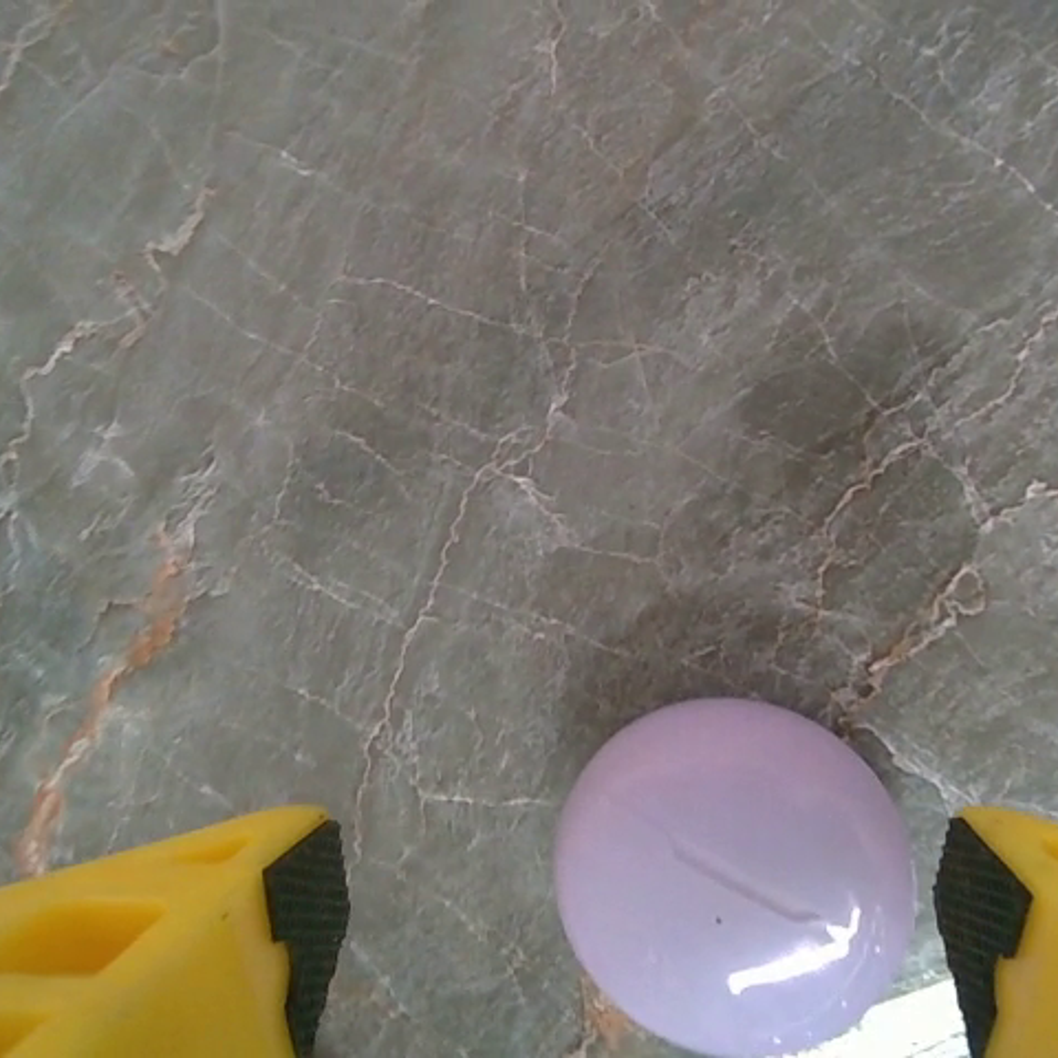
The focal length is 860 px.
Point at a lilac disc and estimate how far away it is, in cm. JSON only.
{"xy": [732, 858], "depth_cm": 10.9}
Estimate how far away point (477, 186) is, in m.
0.126
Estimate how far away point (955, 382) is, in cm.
11.5
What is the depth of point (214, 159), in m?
0.135
